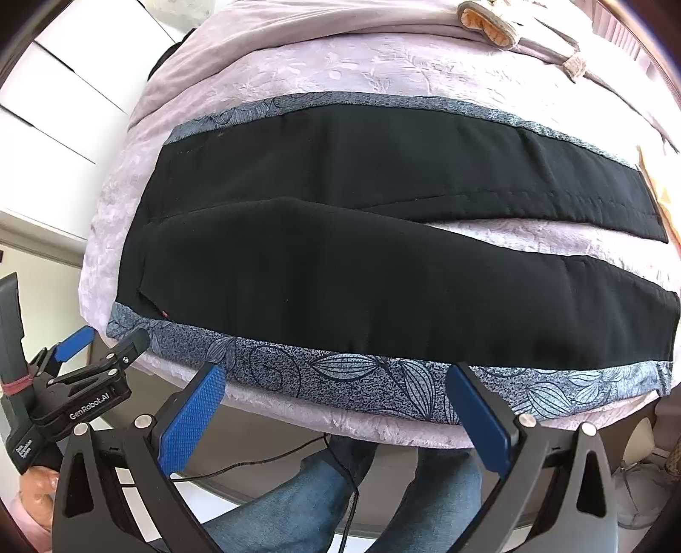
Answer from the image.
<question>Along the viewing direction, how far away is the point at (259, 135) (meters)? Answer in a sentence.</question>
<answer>By my estimate, the point at (259, 135) is 0.271 metres from the camera.</answer>
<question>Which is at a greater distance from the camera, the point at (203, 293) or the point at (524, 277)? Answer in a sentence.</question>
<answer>Comparing how far the point at (203, 293) and the point at (524, 277) are from the camera, the farther is the point at (203, 293).</answer>
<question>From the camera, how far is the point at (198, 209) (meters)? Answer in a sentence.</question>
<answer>The camera depth at the point at (198, 209) is 0.275 metres.</answer>
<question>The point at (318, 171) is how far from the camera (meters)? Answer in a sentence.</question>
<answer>Looking through the camera, the point at (318, 171) is about 0.247 metres away.</answer>
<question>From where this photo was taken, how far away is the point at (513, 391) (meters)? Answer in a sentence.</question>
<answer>The point at (513, 391) lies at roughly 0.144 metres from the camera.</answer>
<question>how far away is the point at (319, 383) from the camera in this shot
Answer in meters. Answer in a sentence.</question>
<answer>From where the picture was taken, the point at (319, 383) is about 0.186 metres away.</answer>
